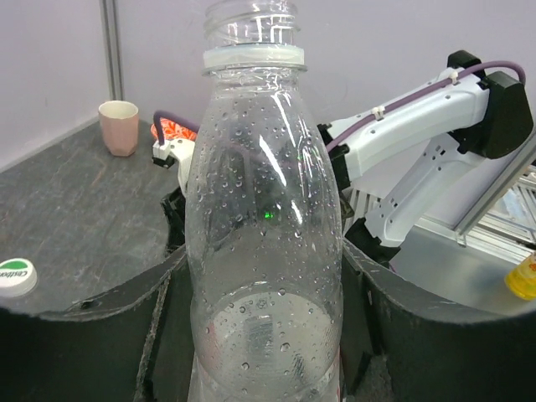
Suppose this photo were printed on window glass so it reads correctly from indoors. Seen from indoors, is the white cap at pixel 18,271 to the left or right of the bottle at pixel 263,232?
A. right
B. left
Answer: B
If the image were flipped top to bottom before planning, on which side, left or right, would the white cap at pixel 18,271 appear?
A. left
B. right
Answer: A
